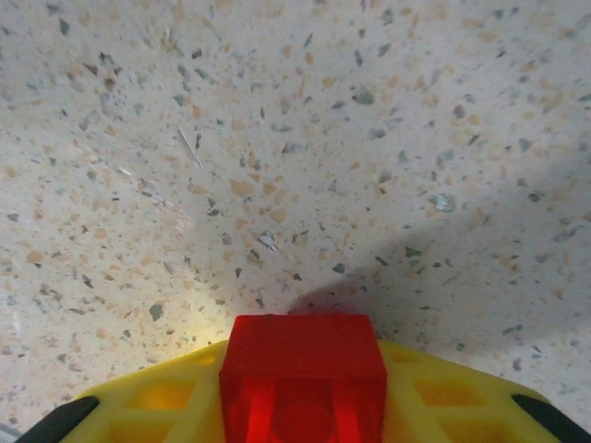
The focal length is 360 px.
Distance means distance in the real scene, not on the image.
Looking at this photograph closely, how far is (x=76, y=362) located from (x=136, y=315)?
0.025m

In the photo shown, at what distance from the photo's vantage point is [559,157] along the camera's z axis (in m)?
0.079

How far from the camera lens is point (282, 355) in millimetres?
74

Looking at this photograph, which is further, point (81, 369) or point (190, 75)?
point (81, 369)

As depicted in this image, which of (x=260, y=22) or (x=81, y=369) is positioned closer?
(x=260, y=22)

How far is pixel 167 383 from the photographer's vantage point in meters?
0.070

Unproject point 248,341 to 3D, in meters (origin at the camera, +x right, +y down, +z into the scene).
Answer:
(-0.010, 0.025, 0.078)

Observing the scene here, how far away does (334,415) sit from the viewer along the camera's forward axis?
7.2 cm

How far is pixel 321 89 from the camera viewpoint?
0.075 metres

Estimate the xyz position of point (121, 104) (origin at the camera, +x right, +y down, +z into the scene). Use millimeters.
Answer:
(-38, -26, 77)

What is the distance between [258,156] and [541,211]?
6.6cm

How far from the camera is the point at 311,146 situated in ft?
0.260

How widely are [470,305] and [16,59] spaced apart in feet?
0.386

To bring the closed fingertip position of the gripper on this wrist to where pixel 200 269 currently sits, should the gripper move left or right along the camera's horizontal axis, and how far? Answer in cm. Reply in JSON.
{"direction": "left", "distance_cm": 2.5}

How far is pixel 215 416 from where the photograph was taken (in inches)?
2.53

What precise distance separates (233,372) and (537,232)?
0.248 ft

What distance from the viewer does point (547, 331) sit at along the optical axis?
9.3 cm

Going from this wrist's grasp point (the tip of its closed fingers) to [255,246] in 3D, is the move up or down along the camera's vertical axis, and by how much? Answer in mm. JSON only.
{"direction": "up", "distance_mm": 29}

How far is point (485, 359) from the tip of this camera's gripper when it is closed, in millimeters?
50

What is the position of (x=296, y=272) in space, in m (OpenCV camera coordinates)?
(0.000, 0.012, 0.089)

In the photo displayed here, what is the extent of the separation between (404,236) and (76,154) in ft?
0.255

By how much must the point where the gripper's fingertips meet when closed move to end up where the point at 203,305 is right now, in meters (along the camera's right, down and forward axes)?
(-0.025, -0.014, 0.000)

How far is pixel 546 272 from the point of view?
8.8 centimetres

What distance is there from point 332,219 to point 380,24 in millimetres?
42
